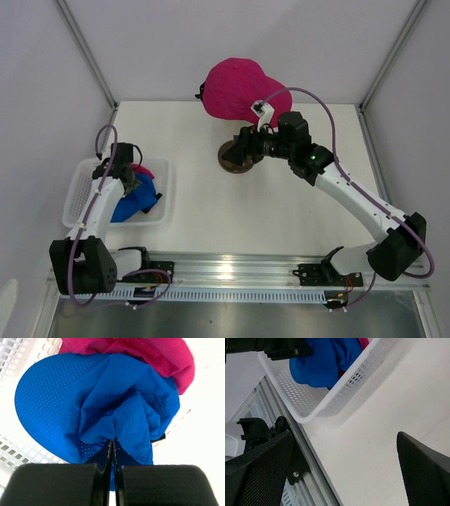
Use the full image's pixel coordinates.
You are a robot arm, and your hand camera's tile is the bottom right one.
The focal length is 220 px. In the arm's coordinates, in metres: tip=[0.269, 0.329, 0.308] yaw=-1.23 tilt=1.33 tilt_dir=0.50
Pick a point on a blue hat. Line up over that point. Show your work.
Blue hat: at (325, 356)
Where the gripper would land: (437, 473)
Offset right in the image ≈ -0.182 m
Offset up in the image ≈ 0.260 m
Image right, in the arm's axes = (cos(yaw), sin(yaw)) = (cos(-1.23), sin(-1.23)) = (0.334, -0.942)
Image up, in the arm's axes = (-sin(yaw), cos(yaw)) = (0.942, 0.334)
Move = offset right * image right + offset up * image up = -0.182 * (0.334, -0.942) + 0.260 * (0.942, 0.334) = (0.184, 0.258) m
New position = tip + move = (0.269, 0.329) + (0.184, 0.258) = (0.453, 0.587) m
Length of the move = sqrt(0.184^2 + 0.258^2) = 0.317 m
Lined up before the move (within 0.02 m)? 0.317 >= 0.02, so no
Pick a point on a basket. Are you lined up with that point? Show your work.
Basket: at (349, 394)
Where the gripper would land: (437, 473)
Offset right in the image ≈ -0.160 m
Offset up in the image ≈ 0.184 m
Image right, in the arm's axes = (cos(yaw), sin(yaw)) = (cos(-1.23), sin(-1.23)) = (0.334, -0.942)
Image up, in the arm's axes = (-sin(yaw), cos(yaw)) = (0.942, 0.334)
Move = offset right * image right + offset up * image up = -0.160 * (0.334, -0.942) + 0.184 * (0.942, 0.334) = (0.120, 0.212) m
New position = tip + move = (0.269, 0.329) + (0.120, 0.212) = (0.389, 0.541) m
Length of the move = sqrt(0.120^2 + 0.212^2) = 0.244 m
Lined up (within 0.02 m)? 0.244 >= 0.02, so no
